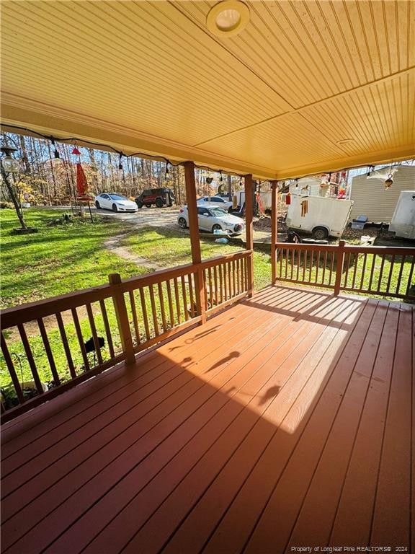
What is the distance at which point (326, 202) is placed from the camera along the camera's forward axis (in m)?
8.84

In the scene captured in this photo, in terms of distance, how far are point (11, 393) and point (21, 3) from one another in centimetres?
305

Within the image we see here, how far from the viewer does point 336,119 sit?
2.08 meters

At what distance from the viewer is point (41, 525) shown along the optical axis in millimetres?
1214

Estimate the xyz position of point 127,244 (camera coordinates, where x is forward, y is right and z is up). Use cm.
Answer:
(849, -300, 121)

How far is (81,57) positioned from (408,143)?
381 centimetres

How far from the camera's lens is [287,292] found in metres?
4.59

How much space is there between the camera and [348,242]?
29.3 feet

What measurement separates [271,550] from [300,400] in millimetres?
1035

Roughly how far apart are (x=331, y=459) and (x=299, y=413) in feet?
1.20

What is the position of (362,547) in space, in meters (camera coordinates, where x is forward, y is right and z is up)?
(1.08, 0.74, -1.30)

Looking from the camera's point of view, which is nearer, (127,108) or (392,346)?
(127,108)

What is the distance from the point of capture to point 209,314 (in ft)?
11.8

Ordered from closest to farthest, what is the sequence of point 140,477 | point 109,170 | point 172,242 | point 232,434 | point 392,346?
point 140,477 < point 232,434 < point 392,346 < point 172,242 < point 109,170

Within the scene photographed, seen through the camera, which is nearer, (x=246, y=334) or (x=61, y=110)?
(x=61, y=110)

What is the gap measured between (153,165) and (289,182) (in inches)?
530

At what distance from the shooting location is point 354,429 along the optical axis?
66.8 inches

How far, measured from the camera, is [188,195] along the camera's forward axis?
3.00 metres

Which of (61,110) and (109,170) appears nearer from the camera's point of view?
(61,110)

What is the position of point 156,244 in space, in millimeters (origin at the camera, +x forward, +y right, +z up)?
(8617, -1942, 1226)

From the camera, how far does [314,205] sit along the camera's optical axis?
361 inches

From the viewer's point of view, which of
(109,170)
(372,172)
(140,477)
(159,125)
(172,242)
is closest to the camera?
(140,477)

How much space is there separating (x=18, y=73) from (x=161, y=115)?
0.95 meters
